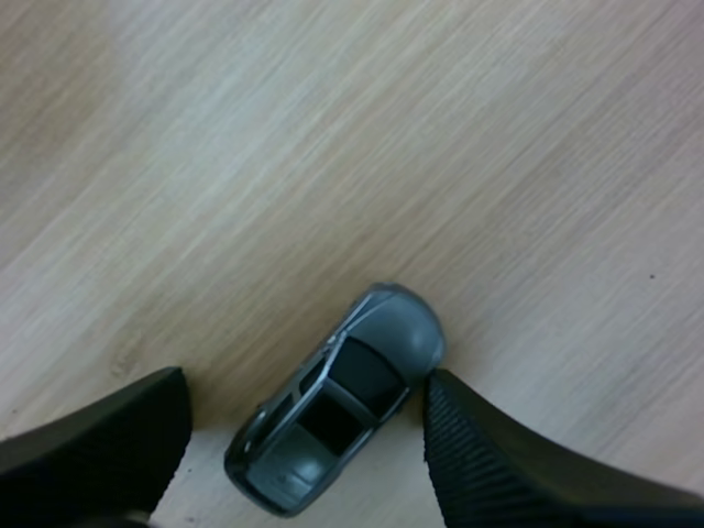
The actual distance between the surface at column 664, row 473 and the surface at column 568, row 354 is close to 0.048 m.
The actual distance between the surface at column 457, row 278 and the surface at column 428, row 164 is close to 0.033 m.
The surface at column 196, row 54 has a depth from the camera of 0.112 m.
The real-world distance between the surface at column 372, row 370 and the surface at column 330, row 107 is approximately 0.070 m.
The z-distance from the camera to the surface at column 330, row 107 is 0.114 m.
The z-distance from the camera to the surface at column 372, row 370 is 0.107 m.
